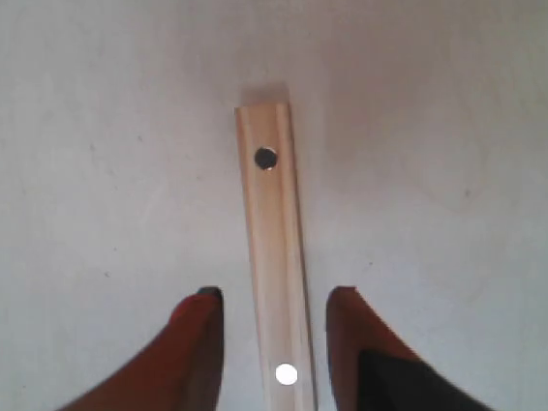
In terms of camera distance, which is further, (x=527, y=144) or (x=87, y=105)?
(x=87, y=105)

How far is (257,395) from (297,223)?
0.066m

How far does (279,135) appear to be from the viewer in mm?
155

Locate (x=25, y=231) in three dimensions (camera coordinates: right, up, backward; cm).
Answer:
(-9.3, -1.0, -18.1)

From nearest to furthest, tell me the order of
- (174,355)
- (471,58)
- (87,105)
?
(174,355) → (471,58) → (87,105)

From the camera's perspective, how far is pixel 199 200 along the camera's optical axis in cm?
16.7

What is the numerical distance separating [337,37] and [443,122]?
0.043 m

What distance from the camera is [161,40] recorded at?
6.33 inches

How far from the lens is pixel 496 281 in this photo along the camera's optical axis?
0.508 feet

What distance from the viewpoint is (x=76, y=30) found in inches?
6.52

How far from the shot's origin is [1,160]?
17.8 centimetres

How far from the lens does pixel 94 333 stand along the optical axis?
0.182 m

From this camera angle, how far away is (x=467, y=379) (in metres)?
0.161

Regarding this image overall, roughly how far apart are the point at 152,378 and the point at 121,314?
0.110m

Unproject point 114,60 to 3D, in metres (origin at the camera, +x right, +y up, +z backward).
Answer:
(-0.055, 0.050, -0.165)

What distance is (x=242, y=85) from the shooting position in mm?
158

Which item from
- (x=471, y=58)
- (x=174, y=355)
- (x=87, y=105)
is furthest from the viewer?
(x=87, y=105)

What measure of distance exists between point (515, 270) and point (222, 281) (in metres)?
0.097

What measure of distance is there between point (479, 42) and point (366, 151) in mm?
46

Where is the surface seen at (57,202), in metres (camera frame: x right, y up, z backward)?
(-0.080, 0.001, -0.177)

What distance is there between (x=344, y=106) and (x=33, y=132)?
11.2 cm

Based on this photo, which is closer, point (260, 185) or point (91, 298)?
point (260, 185)

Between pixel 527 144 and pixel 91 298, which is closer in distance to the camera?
pixel 527 144
